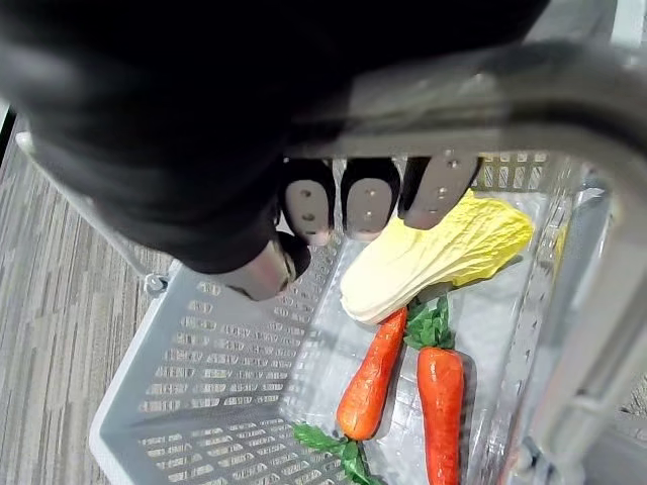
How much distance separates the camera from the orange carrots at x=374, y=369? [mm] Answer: Estimated at 303mm.
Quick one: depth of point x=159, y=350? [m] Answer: Looks like 0.242m.
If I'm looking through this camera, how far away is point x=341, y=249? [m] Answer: Estimated at 0.387m.
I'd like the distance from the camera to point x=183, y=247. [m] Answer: Maybe 0.072m.
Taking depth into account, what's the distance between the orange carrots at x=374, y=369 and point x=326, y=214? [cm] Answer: ~24.8cm
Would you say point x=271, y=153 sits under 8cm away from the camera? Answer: yes
